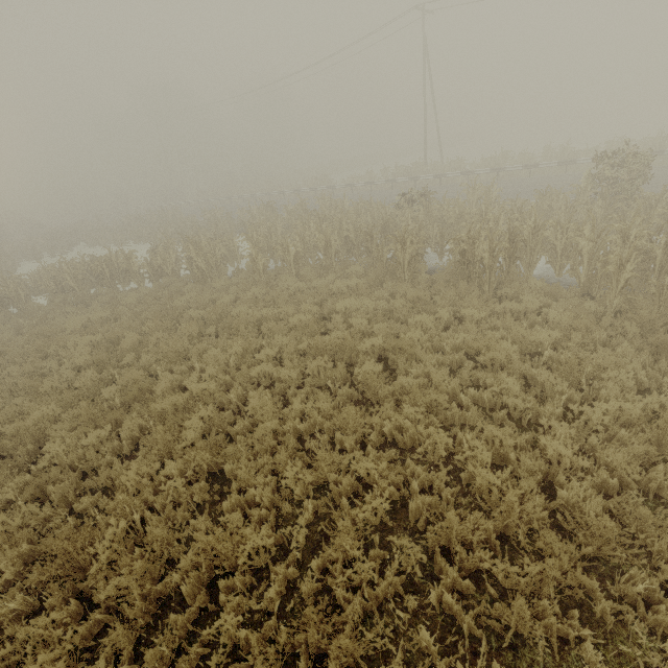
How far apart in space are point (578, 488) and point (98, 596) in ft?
19.8

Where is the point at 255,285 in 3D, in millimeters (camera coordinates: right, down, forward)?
(-2953, -1819, 12516)

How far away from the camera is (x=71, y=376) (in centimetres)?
905

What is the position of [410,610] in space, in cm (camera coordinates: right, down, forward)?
(82, 297, 359)

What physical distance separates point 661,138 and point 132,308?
29.4m

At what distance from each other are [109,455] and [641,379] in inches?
382

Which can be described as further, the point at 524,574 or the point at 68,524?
the point at 68,524

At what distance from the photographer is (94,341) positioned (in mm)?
10359

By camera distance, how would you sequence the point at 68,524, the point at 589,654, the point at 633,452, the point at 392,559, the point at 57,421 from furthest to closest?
the point at 57,421, the point at 68,524, the point at 633,452, the point at 392,559, the point at 589,654

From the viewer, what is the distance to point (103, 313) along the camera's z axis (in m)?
12.0

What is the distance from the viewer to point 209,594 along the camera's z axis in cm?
412

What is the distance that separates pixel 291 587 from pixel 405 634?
54.6 inches

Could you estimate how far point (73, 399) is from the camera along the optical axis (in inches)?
308

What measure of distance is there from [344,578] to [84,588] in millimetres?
3447

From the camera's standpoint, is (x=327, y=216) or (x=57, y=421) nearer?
(x=57, y=421)

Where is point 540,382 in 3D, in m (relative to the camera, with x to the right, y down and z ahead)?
(3.73, 0.88, 6.05)

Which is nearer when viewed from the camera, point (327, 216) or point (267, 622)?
point (267, 622)

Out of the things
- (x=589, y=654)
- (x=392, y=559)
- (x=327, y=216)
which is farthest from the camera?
(x=327, y=216)

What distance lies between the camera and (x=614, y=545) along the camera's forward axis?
11.6ft

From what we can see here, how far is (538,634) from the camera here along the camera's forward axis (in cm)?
312
